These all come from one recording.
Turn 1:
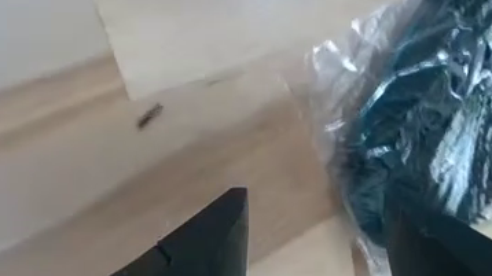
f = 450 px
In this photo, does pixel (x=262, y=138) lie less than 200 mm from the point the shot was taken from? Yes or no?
yes

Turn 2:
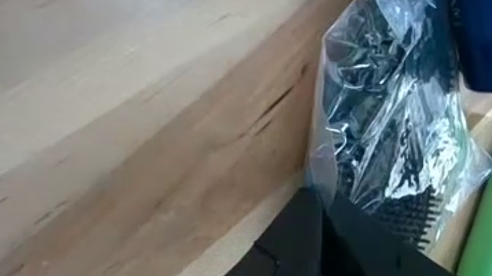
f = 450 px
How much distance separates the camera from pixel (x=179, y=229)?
104 mm

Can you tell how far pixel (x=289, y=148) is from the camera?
119 mm

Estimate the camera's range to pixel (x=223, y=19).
98 mm

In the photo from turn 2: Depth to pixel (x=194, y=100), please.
98 mm

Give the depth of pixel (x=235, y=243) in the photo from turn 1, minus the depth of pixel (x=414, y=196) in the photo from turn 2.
-47 mm

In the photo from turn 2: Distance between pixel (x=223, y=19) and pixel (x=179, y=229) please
49 mm

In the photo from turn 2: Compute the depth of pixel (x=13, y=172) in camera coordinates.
80 mm

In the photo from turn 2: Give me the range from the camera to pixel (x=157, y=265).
103 mm

